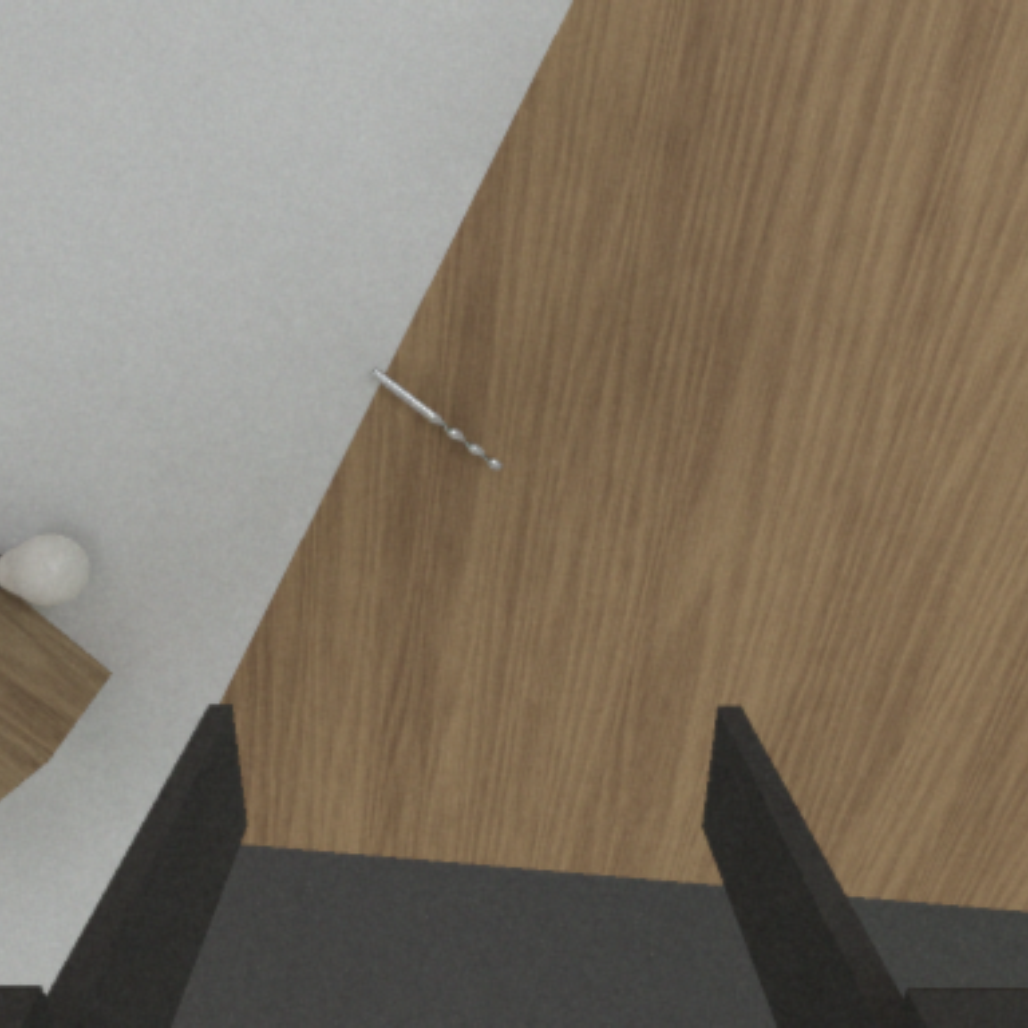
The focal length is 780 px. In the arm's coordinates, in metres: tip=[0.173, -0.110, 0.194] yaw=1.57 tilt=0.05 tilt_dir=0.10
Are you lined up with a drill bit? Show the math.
Drill bit: pixel (432, 416)
Spot straight below the gripper: (472, 401)
Offset right in the picture ~ -0.015 m
Offset up in the picture ~ -0.004 m
Picture right, in the arm's axes = (cos(yaw), sin(yaw)) = (cos(1.57), sin(1.57)) = (0.001, 1.000)
Picture up, in the arm's axes = (-sin(yaw), cos(yaw)) = (-1.000, 0.001)
Move = offset right * picture right + offset up * picture up = -0.015 * (0.001, 1.000) + (-0.004) * (-1.000, 0.001) = (0.004, -0.015) m
Goal = tip + move = (0.173, -0.110) + (0.004, -0.015) = (0.177, -0.125) m
Distance to move = sqrt(0.004**2 + (-0.015)**2) = 0.016 m
Lined up (within 0.02 m)? 0.016 < 0.02, so yes
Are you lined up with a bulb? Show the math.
Bulb: pixel (30, 571)
Spot straight below the gripper: (472, 401)
Offset right in the picture ~ -0.166 m
Offset up in the picture ~ -0.057 m
Picture right, in the arm's axes = (cos(yaw), sin(yaw)) = (cos(1.57), sin(1.57)) = (0.001, 1.000)
Picture up, in the arm's axes = (-sin(yaw), cos(yaw)) = (-1.000, 0.001)
Move = offset right * picture right + offset up * picture up = -0.166 * (0.001, 1.000) + (-0.057) * (-1.000, 0.001) = (0.057, -0.166) m
Goal = tip + move = (0.173, -0.110) + (0.057, -0.166) = (0.230, -0.276) m
Distance to move = sqrt(0.057**2 + (-0.166)**2) = 0.176 m
Lined up (within 0.02 m)? 0.176 >= 0.02, so no
